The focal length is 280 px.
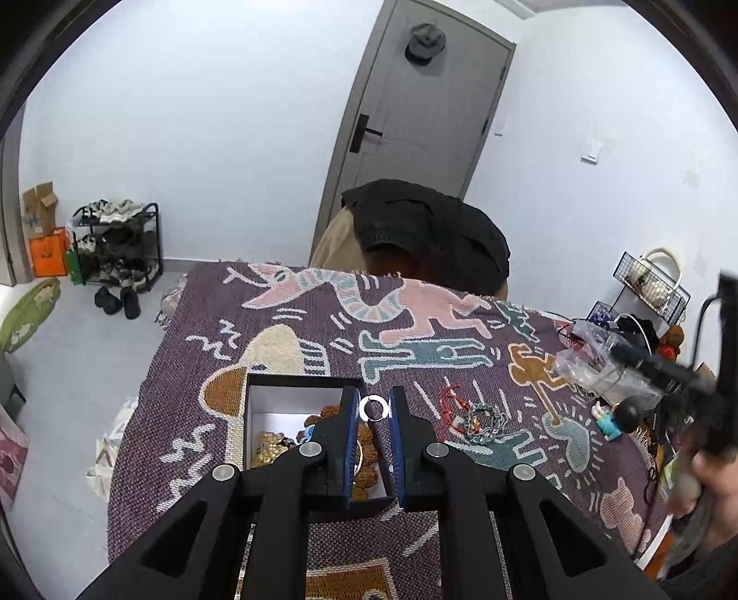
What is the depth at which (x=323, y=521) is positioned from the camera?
183 millimetres

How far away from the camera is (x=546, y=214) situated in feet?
3.506

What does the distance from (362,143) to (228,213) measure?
87.1cm

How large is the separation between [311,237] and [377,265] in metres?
1.154

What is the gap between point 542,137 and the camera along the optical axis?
101.6 centimetres

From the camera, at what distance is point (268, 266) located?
1.419ft

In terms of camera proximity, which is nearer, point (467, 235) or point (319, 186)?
point (467, 235)

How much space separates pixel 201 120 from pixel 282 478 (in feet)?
5.696

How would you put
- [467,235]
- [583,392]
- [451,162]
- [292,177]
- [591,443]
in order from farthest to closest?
[451,162], [292,177], [467,235], [583,392], [591,443]

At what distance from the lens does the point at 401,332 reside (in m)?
0.430

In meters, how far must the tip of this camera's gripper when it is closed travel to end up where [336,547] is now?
0.154

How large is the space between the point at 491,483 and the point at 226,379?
283 millimetres

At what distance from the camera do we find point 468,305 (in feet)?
1.764

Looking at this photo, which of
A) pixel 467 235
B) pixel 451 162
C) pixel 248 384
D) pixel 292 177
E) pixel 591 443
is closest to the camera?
pixel 248 384

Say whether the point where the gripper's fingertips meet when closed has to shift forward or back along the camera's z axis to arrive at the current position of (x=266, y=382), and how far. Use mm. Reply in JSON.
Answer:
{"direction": "forward", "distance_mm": 101}

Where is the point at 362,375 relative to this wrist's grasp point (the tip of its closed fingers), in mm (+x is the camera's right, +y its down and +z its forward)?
(-10, 31, 208)

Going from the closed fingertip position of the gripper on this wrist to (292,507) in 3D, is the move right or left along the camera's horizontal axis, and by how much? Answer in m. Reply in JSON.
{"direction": "left", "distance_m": 0.019}

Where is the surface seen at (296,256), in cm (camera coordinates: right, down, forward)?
(-48.1, -41.0, 174.2)

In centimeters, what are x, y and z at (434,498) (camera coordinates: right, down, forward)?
(1.7, 4.8, 6.6)

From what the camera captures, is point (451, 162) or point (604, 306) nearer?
point (604, 306)

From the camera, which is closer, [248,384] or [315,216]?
[248,384]

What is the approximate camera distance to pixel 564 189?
3.109ft

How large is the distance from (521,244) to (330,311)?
119.7 cm

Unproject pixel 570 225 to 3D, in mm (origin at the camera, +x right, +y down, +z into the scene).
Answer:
(844, -404, 941)

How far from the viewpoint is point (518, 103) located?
1.125 m

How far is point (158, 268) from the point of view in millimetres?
1429

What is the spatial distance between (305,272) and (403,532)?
0.393 meters
